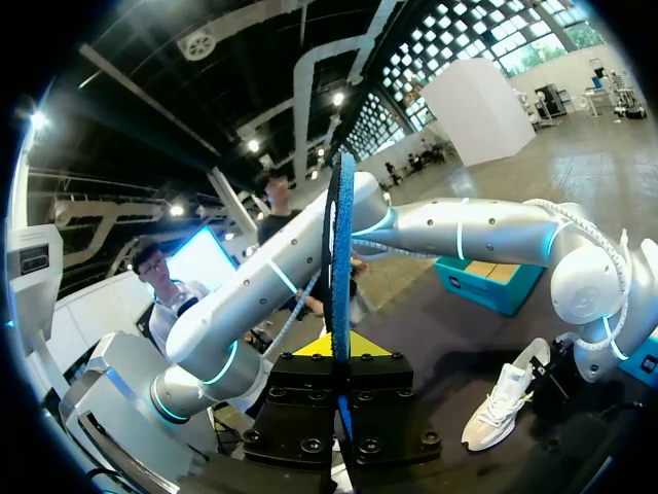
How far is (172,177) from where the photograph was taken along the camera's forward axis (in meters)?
4.325

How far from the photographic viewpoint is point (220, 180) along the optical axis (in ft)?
18.659

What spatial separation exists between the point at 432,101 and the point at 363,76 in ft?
8.200

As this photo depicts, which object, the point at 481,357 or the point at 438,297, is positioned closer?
the point at 481,357

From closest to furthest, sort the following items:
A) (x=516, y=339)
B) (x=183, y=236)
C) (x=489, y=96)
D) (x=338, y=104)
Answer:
(x=516, y=339) < (x=489, y=96) < (x=183, y=236) < (x=338, y=104)

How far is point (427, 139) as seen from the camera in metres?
6.198

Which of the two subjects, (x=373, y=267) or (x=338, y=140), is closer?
(x=373, y=267)

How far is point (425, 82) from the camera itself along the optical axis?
4615 mm

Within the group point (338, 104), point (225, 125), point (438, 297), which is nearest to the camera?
point (438, 297)

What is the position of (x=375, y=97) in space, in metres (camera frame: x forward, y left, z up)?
(6.293, -1.163, 5.619)

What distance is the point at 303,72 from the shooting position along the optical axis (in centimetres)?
407.2

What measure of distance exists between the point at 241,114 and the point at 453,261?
238.29 inches

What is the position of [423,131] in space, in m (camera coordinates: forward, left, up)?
(6.105, -2.672, 4.091)

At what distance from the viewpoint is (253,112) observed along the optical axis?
4621mm

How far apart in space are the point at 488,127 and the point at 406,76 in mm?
3089

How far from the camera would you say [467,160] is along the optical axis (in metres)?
5.111

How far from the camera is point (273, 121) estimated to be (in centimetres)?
548.6

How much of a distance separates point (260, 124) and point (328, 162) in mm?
2901

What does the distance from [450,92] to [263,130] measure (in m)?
5.479

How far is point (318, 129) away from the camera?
23.001ft

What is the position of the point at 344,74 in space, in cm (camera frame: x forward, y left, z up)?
(496.6, -4.3, 544.9)

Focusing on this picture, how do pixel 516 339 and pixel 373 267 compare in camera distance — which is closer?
pixel 516 339

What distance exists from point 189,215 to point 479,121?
9.045 metres
